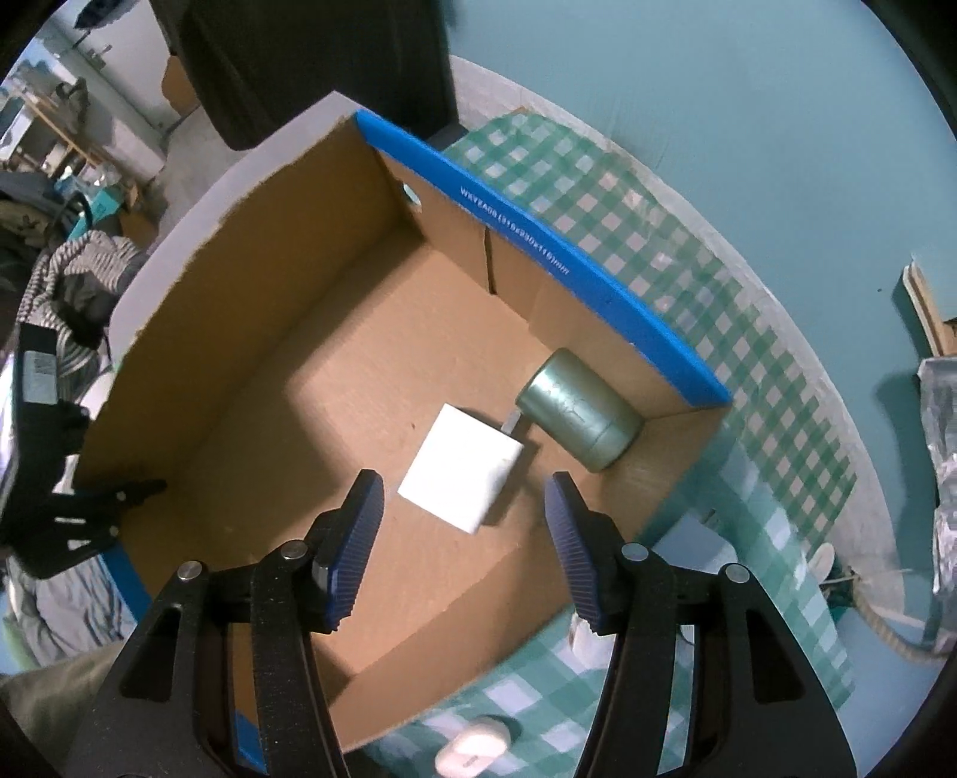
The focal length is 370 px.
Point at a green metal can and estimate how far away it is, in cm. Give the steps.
Location: (566, 398)
Edges: (555, 440), (605, 382)
Apparent size = √((605 − 555)² + (440 − 382)²) = 77 px
Physical size ≈ 4.1 cm
Distance = focal length × physical size ÷ apparent size = 370 × 4.1 ÷ 77 = 19.7 cm
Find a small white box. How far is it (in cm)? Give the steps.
Location: (463, 463)
Edges: (435, 515), (484, 423)
Apparent size = √((484 − 435)² + (515 − 423)²) = 104 px
Physical size ≈ 5.9 cm
Distance = focal length × physical size ÷ apparent size = 370 × 5.9 ÷ 104 = 21.0 cm
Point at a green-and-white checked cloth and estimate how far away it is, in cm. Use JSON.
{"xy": [599, 209], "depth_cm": 61.7}
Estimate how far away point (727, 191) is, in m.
0.443
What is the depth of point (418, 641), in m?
0.188
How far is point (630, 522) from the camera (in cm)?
12.1
